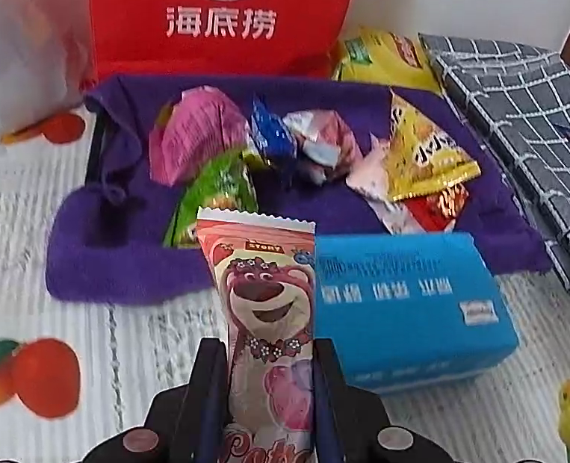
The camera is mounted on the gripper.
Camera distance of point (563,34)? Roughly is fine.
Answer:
596 millimeters.
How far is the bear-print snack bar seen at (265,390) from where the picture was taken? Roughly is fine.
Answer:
100 millimeters.
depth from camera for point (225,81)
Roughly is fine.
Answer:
405 millimeters.
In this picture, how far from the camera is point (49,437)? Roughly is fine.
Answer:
209 millimeters.
